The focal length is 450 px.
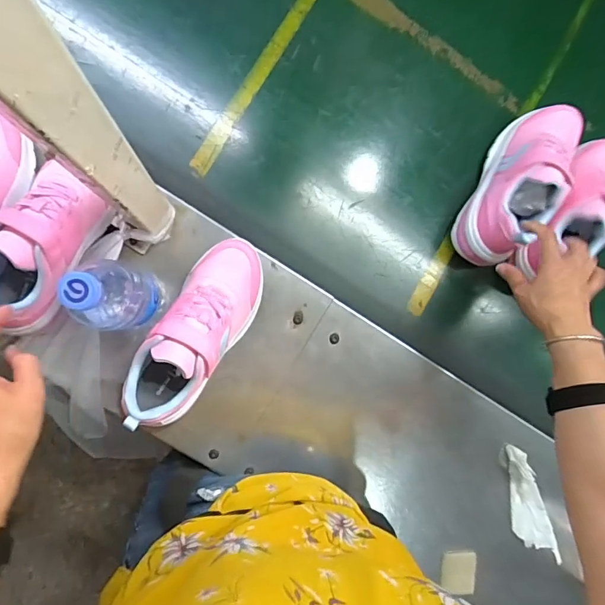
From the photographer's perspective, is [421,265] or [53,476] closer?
[421,265]

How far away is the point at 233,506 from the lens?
0.445m

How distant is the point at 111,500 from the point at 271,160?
46.55 inches

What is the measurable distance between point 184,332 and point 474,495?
0.488m

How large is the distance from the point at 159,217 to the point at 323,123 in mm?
273

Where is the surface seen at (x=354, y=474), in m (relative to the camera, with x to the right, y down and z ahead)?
(0.073, 0.239, 0.623)

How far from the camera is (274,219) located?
64.0 centimetres

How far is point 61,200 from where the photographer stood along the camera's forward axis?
1.585 feet

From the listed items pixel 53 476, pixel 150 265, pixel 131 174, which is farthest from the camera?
pixel 53 476

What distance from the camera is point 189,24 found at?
616 mm

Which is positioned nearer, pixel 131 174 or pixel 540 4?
pixel 131 174

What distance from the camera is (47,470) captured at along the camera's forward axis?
127.9 cm

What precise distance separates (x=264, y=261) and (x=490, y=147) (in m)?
0.378

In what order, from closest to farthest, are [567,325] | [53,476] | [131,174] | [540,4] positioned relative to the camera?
[131,174]
[567,325]
[540,4]
[53,476]

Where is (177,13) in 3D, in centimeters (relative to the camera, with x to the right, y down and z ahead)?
(-17.1, -39.5, 61.4)

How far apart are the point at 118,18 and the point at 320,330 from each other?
1.641 feet

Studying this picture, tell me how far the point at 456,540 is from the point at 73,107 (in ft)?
2.282

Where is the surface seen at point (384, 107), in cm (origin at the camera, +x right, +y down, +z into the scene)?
(11.8, -28.2, 64.8)

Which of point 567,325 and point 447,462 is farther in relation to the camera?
point 447,462

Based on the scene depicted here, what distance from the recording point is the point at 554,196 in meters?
0.574

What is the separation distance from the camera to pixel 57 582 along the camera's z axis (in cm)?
131.3

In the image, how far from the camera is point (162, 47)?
61.1 centimetres

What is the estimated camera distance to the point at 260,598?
0.256 metres
